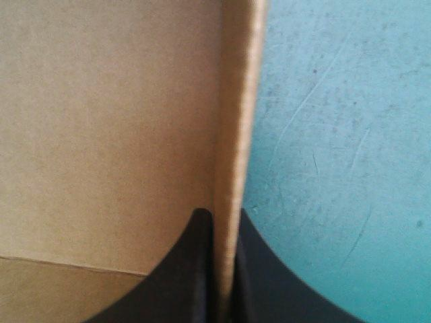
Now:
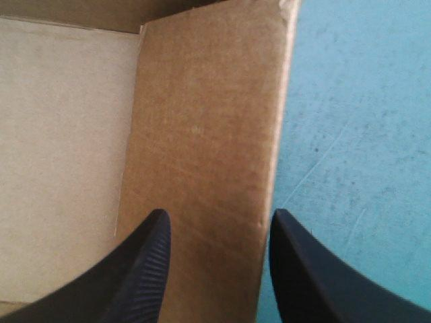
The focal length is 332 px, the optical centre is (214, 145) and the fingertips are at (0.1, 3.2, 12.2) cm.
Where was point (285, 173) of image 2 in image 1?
[284, 99]
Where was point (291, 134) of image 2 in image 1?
[287, 57]
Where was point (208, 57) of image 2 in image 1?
out of view
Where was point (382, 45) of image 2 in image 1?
out of view
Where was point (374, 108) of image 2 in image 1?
[373, 21]
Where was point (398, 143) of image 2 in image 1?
[400, 57]
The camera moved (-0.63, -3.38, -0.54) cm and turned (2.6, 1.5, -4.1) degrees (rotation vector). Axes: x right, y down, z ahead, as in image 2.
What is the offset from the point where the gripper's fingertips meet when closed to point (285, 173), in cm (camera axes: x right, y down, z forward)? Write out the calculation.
In image 1: (284, 99)
Lens distortion: small
Without the rotation = (284, 99) rotated by (-2.6, -1.5, 4.1) degrees = (277, 119)
Disparity in y = 119 - 173 = -54 px
Pixels from centre = 119 - 145 = -26 px
Depth = (focal length · move down - pixels from centre · move ahead) / disparity = (332 · (-3.38) - (-26) · (-0.54)) / (-54) = (-1122.16 - 14.04) / (-54) = -1136.2 / (-54) = 21.0 cm
Right of the camera = (x - centre x) · depth / focal length = (285 - 214) · 21.0 / 332 = 4.5 cm
Down from the camera = (y - centre y) · depth / focal length = (173 - 145) · 21.0 / 332 = 1.8 cm
Offset = (right, down, depth) - fingertips = (4.5, 1.8, 21.0) - (0.1, 3.2, 12.2) = (4.4, -1.4, 8.8) cm
Between the fingers? no
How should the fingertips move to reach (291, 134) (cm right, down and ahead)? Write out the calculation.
In image 1: (287, 57)
Lens distortion: small
Without the rotation = (287, 57) rotated by (-2.6, -1.5, 4.1) degrees = (283, 78)
Disparity in y = 78 - 134 = -56 px
Pixels from centre = 78 - 145 = -67 px
Depth = (focal length · move down - pixels from centre · move ahead) / disparity = (332 · (-3.38) - (-67) · (-0.54)) / (-56) = (-1122.16 - 36.18) / (-56) = -1158.34 / (-56) = 20.7 cm
Right of the camera = (x - centre x) · depth / focal length = (291 - 214) · 20.7 / 332 = 4.8 cm
Down from the camera = (y - centre y) · depth / focal length = (134 - 145) · 20.7 / 332 = -0.7 cm
Offset = (right, down, depth) - fingertips = (4.8, -0.7, 20.7) - (0.1, 3.2, 12.2) = (4.7, -3.9, 8.5) cm
Between the fingers? no
